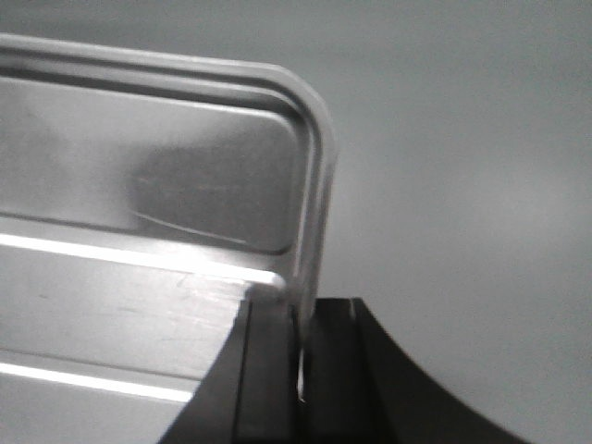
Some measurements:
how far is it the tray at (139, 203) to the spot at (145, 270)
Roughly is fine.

0.02 meters.

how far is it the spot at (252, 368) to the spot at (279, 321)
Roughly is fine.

0.02 meters.

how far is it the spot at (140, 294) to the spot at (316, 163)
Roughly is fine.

0.07 meters.

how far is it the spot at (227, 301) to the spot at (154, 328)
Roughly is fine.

0.03 meters.

